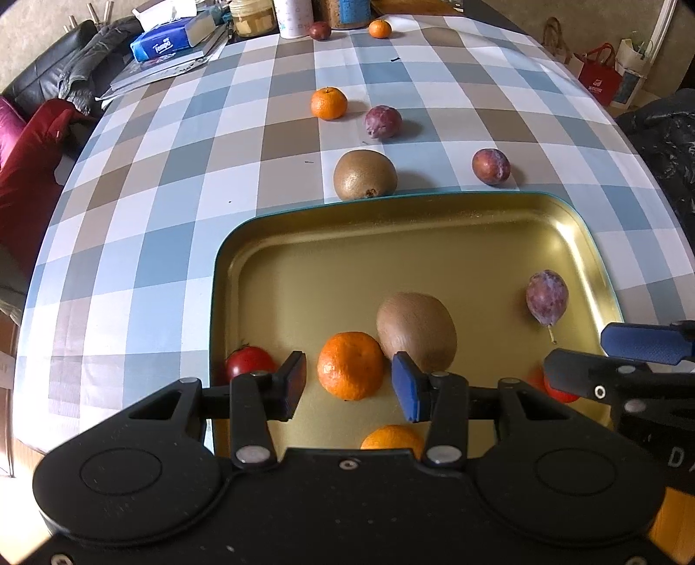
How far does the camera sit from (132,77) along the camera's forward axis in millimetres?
448

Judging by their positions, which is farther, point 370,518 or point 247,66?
point 247,66

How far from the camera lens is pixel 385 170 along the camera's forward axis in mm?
241

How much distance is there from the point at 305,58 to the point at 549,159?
377 mm

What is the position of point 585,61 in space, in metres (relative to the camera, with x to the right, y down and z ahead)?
(1.478, -1.392, 1.255)

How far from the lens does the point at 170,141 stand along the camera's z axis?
347mm

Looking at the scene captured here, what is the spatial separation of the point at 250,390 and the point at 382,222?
0.197 meters

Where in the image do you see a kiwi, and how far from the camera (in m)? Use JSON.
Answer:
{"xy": [416, 331], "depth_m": 0.183}

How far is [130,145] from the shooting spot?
358mm

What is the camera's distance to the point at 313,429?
0.206 metres

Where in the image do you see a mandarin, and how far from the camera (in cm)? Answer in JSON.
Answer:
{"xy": [328, 102], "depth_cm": 31.0}

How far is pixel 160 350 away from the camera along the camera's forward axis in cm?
23.4

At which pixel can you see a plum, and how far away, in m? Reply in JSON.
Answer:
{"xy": [547, 297], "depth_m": 0.206}

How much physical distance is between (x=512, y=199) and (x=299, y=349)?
213 mm

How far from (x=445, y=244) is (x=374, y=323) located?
89 mm

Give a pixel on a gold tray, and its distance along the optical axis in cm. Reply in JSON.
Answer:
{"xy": [391, 243], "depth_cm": 25.9}

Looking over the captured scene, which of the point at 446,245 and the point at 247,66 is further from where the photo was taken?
the point at 247,66

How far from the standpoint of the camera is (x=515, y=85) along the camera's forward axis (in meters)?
0.365

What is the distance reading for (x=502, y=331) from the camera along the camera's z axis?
0.226 metres

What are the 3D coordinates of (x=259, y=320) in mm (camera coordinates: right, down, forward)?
(-69, 28, 239)

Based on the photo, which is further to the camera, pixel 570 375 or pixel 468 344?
pixel 468 344
